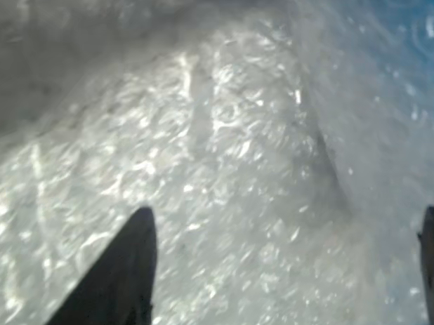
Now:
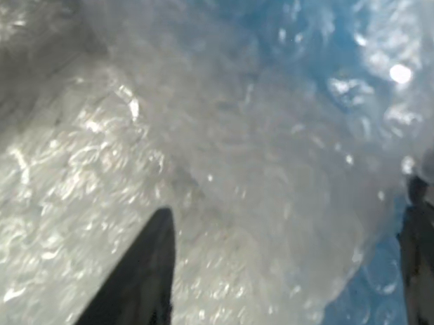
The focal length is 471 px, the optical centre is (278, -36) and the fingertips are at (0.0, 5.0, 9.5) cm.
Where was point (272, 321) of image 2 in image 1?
[386, 310]
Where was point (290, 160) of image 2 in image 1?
out of view
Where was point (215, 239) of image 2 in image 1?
[337, 229]
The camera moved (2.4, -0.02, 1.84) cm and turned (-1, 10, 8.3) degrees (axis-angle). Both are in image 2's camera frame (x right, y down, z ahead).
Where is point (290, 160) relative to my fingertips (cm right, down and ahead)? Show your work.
Match in image 1: out of view, so can't triangulate
Depth by eye: about 10.0 cm
Right of the camera: about 0.3 cm
Down from the camera: about 3.9 cm
From the fingertips = (right, down, depth) - fingertips = (0.3, 3.9, 10.0) - (0.0, 5.0, 9.5) = (0.3, -1.1, 0.5) cm
If I closed now, would that point be between the fingertips? maybe
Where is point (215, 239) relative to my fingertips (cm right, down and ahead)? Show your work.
Match in image 1: (337, 229)
Lens distortion: small
Corrected for the turn = (337, 229) rotated by (1, -10, -8.3) degrees = (291, 210)
Parallax in x = 291 - 215 = 76 px
Pixels from centre = 291 - 278 = 13 px
Depth = (focal length * move right - pixels from centre * move ahead) / parallax = (471 * 2.4 - 13 * 1.84) / 76 = (1130.4 - 23.92) / 76 = 1106.48 / 76 = 14.6 cm
Right of the camera: about -2.0 cm
Down from the camera: about 8.0 cm
From the fingertips = (right, down, depth) - fingertips = (-2.0, 8.0, 14.6) - (0.0, 5.0, 9.5) = (-2.0, 3.0, 5.1) cm
If I closed now, would that point be between the fingertips? no
